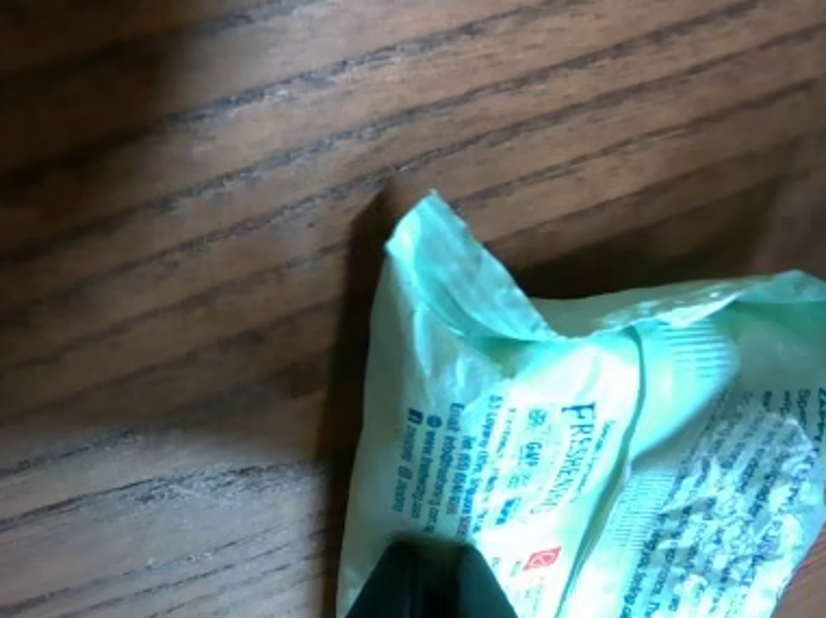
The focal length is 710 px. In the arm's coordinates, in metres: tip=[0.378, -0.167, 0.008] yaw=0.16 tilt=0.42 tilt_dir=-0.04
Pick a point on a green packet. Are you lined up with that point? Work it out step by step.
Green packet: pixel (614, 436)
Spot straight below the gripper: (381, 496)
Gap right in the picture: about 0.025 m
Gap up in the picture: about 0.019 m
Picture right, in the arm's axes = (cos(yaw), sin(yaw)) = (cos(0.16), sin(0.16)) = (0.987, 0.159)
Picture up, in the arm's axes = (-sin(yaw), cos(yaw)) = (-0.159, 0.987)
Move = gap right * picture right + gap up * picture up = 0.025 * (0.987, 0.159) + 0.019 * (-0.159, 0.987) = (0.022, 0.023) m
Goal = tip + move = (0.378, -0.167) + (0.022, 0.023) = (0.400, -0.144) m
Distance to move = sqrt(0.022^2 + 0.023^2) = 0.032 m
Lined up (within 0.02 m)? 0.032 >= 0.02, so no
